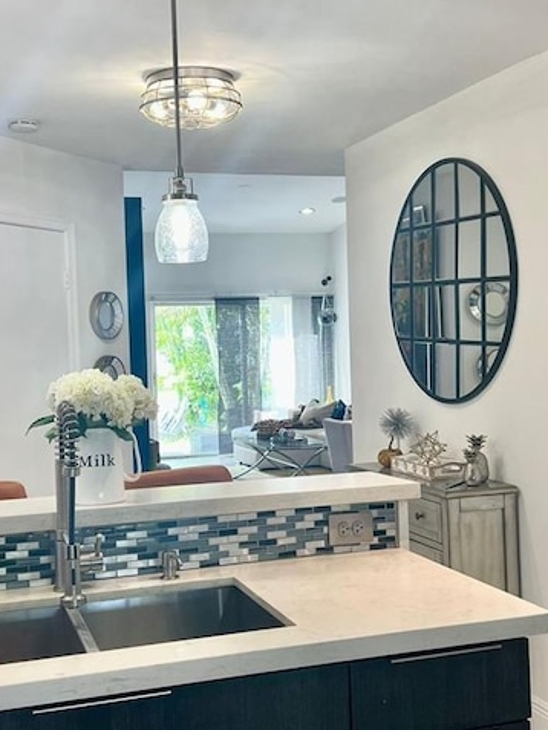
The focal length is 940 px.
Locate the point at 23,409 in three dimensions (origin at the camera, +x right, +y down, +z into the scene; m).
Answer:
(-1.27, 0.22, 4.72)

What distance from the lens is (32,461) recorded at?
478cm

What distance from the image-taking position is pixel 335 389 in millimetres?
11901

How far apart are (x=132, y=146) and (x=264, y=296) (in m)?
6.75

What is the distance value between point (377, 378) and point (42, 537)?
2.84m

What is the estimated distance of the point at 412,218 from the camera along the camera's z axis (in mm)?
4367

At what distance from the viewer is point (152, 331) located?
1124 centimetres

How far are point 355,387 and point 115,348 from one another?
56.3 inches

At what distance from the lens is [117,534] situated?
233 cm

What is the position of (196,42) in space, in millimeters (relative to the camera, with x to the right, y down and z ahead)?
(-263, -1096, 3146)

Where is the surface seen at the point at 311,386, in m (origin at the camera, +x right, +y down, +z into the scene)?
(0.47, 0.27, 11.81)

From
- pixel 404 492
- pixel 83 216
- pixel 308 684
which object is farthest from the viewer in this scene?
pixel 83 216

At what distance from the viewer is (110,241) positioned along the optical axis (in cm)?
543

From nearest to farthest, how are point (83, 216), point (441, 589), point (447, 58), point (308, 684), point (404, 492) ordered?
1. point (308, 684)
2. point (441, 589)
3. point (404, 492)
4. point (447, 58)
5. point (83, 216)

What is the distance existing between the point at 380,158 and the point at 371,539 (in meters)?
2.64

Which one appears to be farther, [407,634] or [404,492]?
[404,492]

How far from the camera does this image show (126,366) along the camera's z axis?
5.43m

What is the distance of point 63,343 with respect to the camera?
16.4 feet

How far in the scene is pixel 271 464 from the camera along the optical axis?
1036cm

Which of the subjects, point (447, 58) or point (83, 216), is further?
point (83, 216)

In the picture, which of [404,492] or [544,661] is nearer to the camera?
[404,492]

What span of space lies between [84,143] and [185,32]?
1.86 metres

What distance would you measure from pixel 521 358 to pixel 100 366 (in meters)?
2.50
